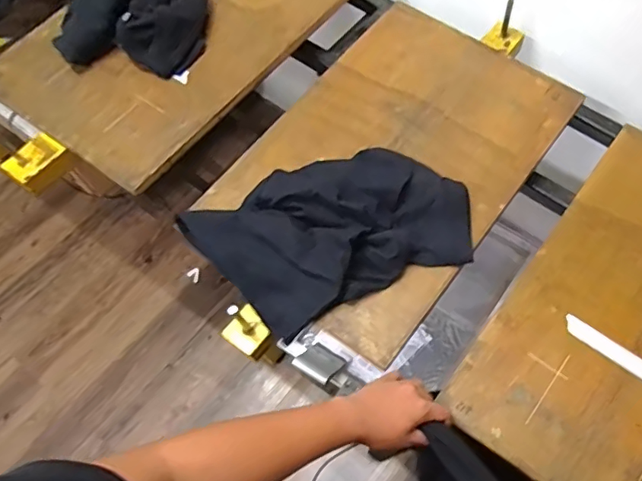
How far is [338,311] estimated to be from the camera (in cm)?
74.3

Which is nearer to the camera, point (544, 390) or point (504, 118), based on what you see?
point (544, 390)

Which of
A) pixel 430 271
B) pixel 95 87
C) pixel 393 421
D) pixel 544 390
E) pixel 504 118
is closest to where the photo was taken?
pixel 393 421

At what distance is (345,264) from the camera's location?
0.721m

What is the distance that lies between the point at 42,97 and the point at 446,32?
719 millimetres

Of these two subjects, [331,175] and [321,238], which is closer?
[321,238]

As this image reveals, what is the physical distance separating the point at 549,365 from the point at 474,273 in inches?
30.77

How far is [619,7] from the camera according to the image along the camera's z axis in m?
0.918

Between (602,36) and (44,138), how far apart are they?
1012 millimetres

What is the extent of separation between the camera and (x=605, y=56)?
3.236 ft

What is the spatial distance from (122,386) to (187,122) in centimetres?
101.9

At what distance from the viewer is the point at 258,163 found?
879 millimetres

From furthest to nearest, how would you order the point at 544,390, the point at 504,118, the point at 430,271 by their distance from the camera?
the point at 504,118 → the point at 430,271 → the point at 544,390

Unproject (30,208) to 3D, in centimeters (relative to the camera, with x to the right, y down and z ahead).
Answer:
(-95.8, -8.2, 196.7)

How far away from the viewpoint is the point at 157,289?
1.794m

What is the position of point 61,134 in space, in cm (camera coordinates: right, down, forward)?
(-41.4, -16.2, 97.1)

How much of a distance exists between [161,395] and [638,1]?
1531 mm

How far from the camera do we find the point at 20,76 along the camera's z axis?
1.036 meters

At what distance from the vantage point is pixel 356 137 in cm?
89.3

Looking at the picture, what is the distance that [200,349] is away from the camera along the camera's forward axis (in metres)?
1.641

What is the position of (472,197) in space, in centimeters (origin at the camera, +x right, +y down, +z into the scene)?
(24.6, -6.7, 80.1)

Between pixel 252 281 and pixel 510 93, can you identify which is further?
pixel 510 93

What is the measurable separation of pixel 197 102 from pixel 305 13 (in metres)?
0.267
